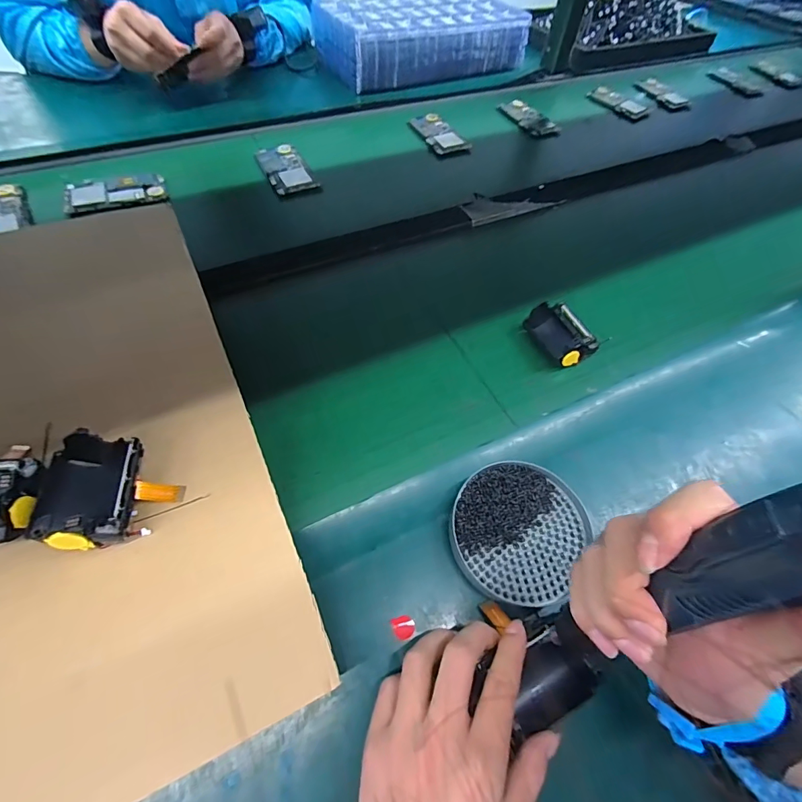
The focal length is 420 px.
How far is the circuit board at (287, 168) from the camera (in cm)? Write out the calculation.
Edges: (255, 154), (320, 187)
Actual size ≈ 10.8 cm
Size in pixels = √((320 - 255)² + (187 - 154)²) = 73 px
Depth = focal length · actual size / size in pixels = 420 · 10.8 / 73 = 62.1 cm
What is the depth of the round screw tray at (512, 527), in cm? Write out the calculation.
Edges: (522, 461), (522, 608)
Actual size ≈ 12.1 cm
Size in pixels = 608 - 461 = 147 px
Depth = focal length · actual size / size in pixels = 420 · 12.1 / 147 = 34.6 cm
